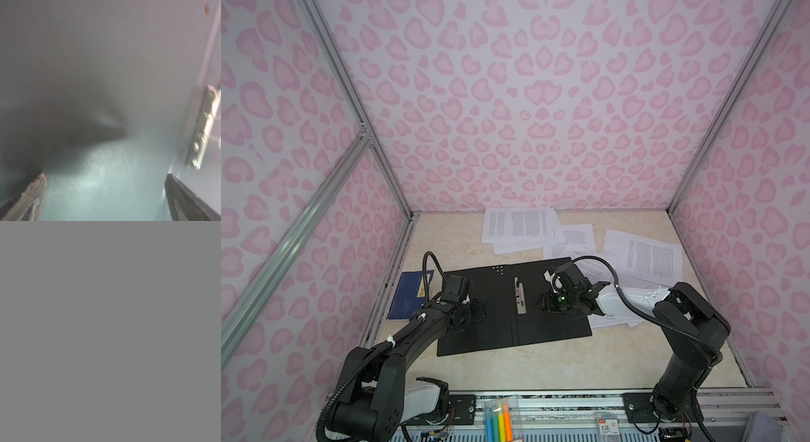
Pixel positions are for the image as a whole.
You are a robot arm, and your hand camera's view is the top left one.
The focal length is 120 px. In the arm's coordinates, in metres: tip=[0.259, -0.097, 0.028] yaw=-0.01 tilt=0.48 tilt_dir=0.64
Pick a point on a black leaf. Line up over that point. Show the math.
Black leaf: pixel (66, 57)
Where the gripper would land: (95, 167)
Error right in the image ~ -0.020 m
Error up in the image ~ 0.086 m
Image right, in the arm's axes = (cos(yaw), sin(yaw)) = (cos(-0.01), sin(-0.01)) = (1.000, -0.010)
Image up, in the arm's axes = (-sin(yaw), cos(yaw)) = (0.010, 1.000)
Move = error right * image right + error up * image up = -0.020 * (1.000, -0.010) + 0.086 * (0.010, 1.000) = (-0.019, 0.086) m
Goal = tip + move = (0.259, -0.097) + (-0.019, 0.086) = (0.240, -0.011) m
Length of the move = sqrt((-0.019)**2 + 0.086**2) = 0.088 m
Lined up before the move (within 0.02 m)? 0.088 >= 0.02, so no
